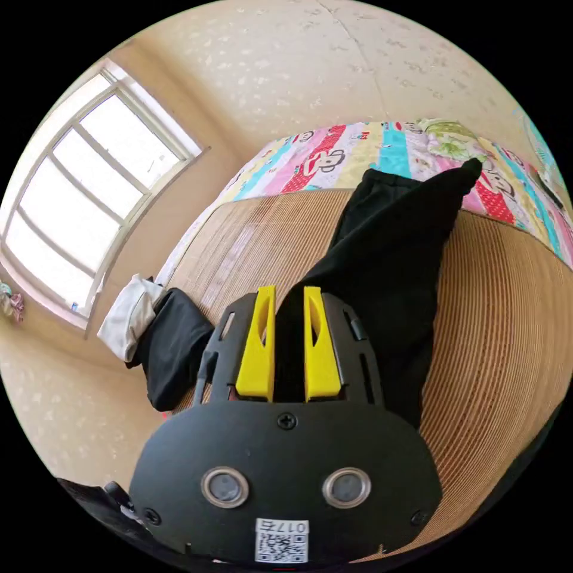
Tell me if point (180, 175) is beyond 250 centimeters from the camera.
No.
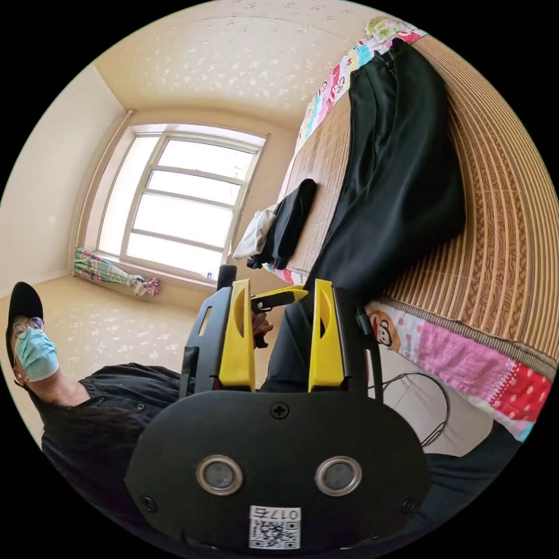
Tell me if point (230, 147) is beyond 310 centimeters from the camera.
No.
